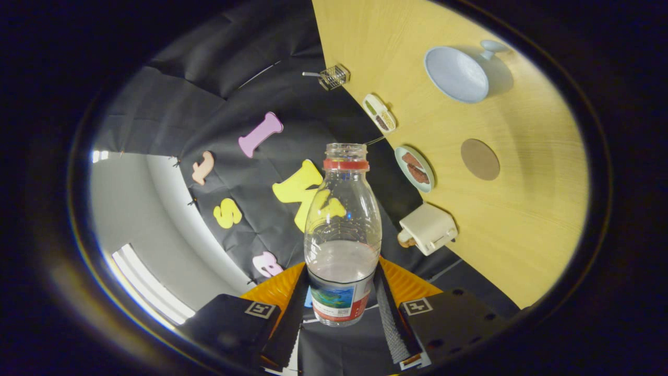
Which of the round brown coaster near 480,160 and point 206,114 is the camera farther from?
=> Point 206,114 is the farther one.
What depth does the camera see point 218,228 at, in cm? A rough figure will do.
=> Looks like 103 centimetres.
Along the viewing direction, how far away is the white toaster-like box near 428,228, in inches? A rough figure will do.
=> 21 inches or so.
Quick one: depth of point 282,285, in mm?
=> I'd estimate 95 millimetres.
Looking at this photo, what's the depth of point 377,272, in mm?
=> Approximately 117 millimetres.
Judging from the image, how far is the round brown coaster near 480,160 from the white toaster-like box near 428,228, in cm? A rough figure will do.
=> Straight line: 36 centimetres.
